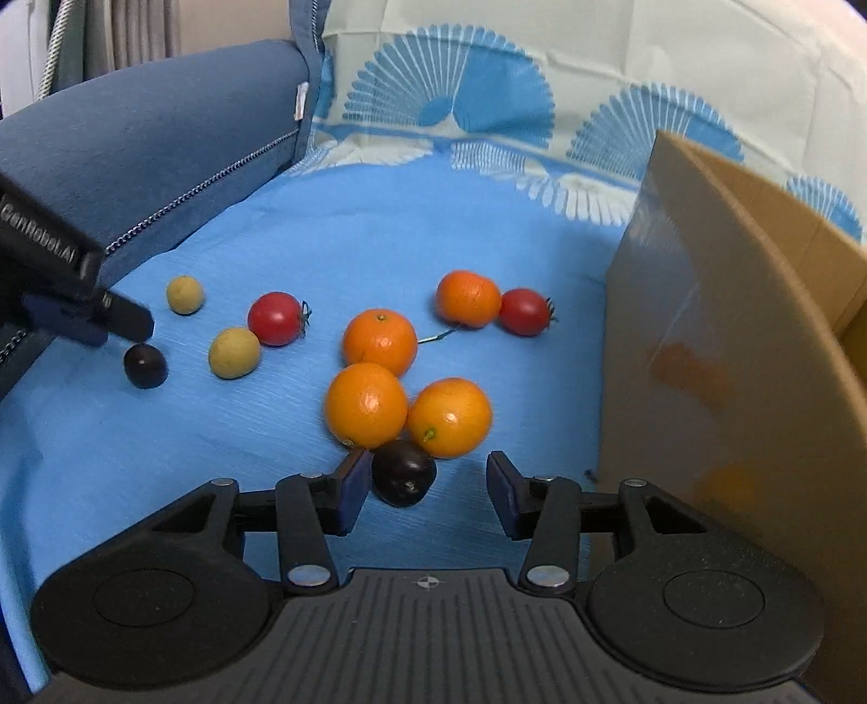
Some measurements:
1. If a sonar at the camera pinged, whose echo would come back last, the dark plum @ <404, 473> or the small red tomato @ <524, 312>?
the small red tomato
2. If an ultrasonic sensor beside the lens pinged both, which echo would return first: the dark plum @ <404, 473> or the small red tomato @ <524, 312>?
the dark plum
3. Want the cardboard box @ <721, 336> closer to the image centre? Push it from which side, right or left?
right
